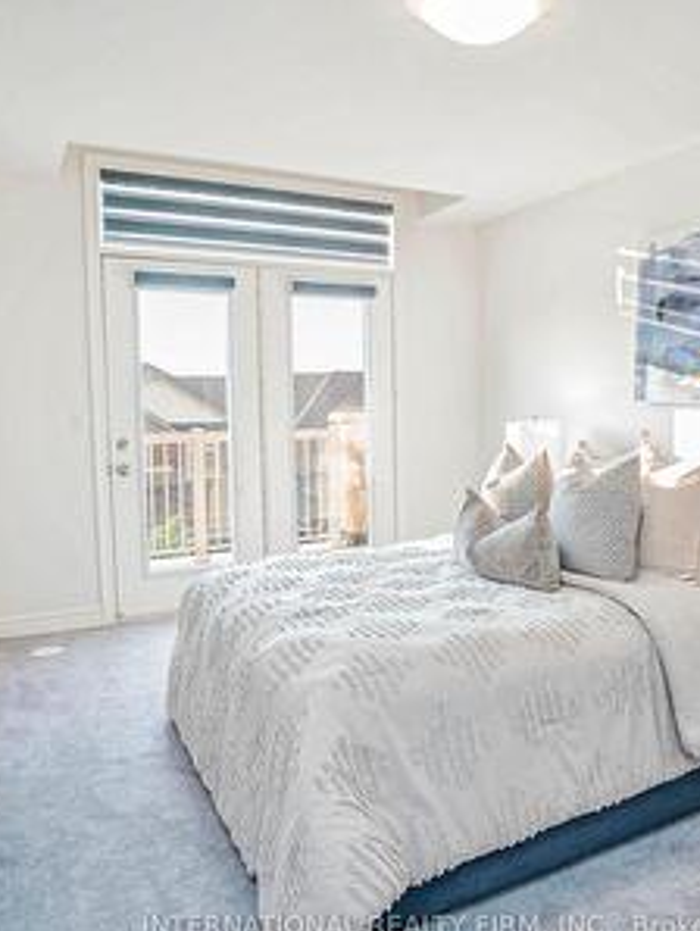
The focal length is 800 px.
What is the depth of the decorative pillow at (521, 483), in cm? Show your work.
Opposite edges: (508, 444), (508, 521)
True size: about 29.3 cm
Apparent size = 521 - 444 = 77 px
Distance from the camera = focal length * true size / apparent size = 800 * 29.3 / 77 = 304.4 cm
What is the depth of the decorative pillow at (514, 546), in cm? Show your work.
Opposite edges: (469, 551), (558, 551)
True size: about 30.2 cm
Apparent size = 558 - 469 = 89 px
Distance from the camera = focal length * true size / apparent size = 800 * 30.2 / 89 = 271.5 cm
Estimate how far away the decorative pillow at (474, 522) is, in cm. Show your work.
Opposite edges: (490, 503), (453, 553)
True size: about 23.2 cm
Apparent size = sqrt((490 - 453)^2 + (553 - 503)^2) = 62 px
Distance from the camera = focal length * true size / apparent size = 800 * 23.2 / 62 = 299.4 cm
